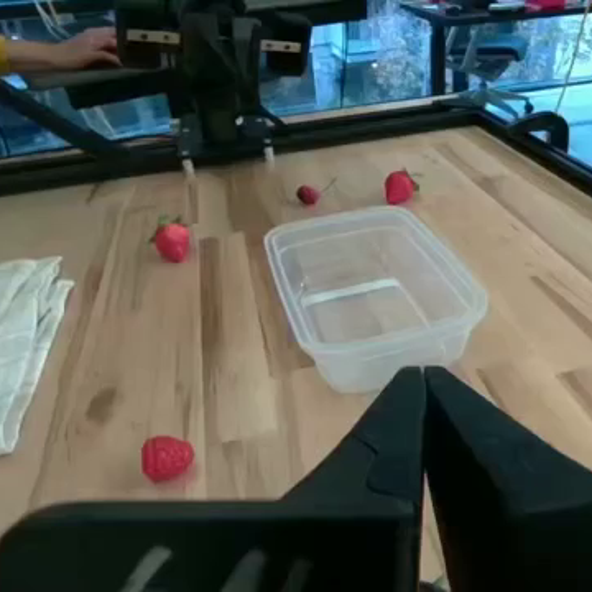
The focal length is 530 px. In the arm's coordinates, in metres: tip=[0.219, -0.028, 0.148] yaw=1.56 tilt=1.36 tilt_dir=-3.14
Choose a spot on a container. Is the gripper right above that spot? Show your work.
Container: at (383, 296)
Spot straight below the gripper: below the image
Offset right in the image ≈ -0.015 m
Offset up in the image ≈ 0.287 m
Image right, in the arm's axes = (cos(yaw), sin(yaw)) = (cos(1.56), sin(1.56)) = (0.011, 1.000)
Image up, in the arm's axes = (-sin(yaw), cos(yaw)) = (-1.000, 0.011)
Move = offset right * image right + offset up * image up = -0.015 * (0.011, 1.000) + 0.287 * (-1.000, 0.011) = (-0.287, -0.012) m
Target = tip + move = (0.219, -0.028) + (-0.287, -0.012) = (-0.068, -0.040) m
Distance to move = sqrt((-0.287)^2 + (-0.012)^2) = 0.287 m
Lined up (within 0.02 m)? 0.287 >= 0.02, so no
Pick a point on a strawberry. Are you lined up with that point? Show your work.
Strawberry: at (166, 453)
Spot straight below the gripper: below the image
Offset right in the image ≈ -0.135 m
Offset up in the image ≈ 0.118 m
Image right, in the arm's axes = (cos(yaw), sin(yaw)) = (cos(1.56), sin(1.56)) = (0.011, 1.000)
Image up, in the arm's axes = (-sin(yaw), cos(yaw)) = (-1.000, 0.011)
Move = offset right * image right + offset up * image up = -0.135 * (0.011, 1.000) + 0.118 * (-1.000, 0.011) = (-0.119, -0.134) m
Target = tip + move = (0.219, -0.028) + (-0.119, -0.134) = (0.100, -0.162) m
Distance to move = sqrt((-0.119)^2 + (-0.134)^2) = 0.179 m
Lined up (within 0.02 m)? 0.179 >= 0.02, so no
